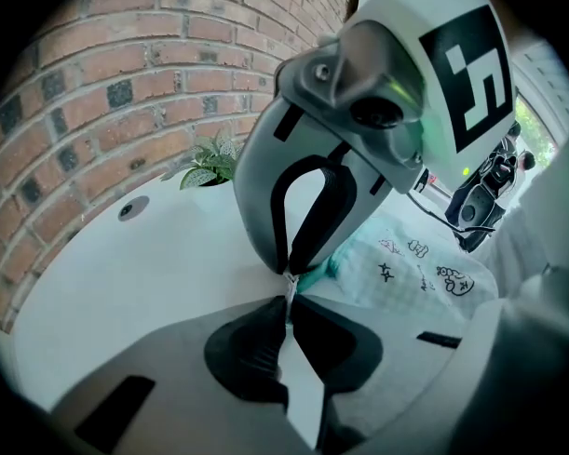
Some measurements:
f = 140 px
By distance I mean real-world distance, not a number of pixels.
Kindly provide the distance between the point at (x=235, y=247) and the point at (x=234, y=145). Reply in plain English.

Best guess: 11.3 cm.

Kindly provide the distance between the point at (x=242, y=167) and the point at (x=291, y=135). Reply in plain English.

Best guess: 3.2 cm.

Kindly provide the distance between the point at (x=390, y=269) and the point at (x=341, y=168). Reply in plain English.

Best guess: 9.6 cm.

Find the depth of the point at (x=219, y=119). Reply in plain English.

The depth is 27.5 cm.

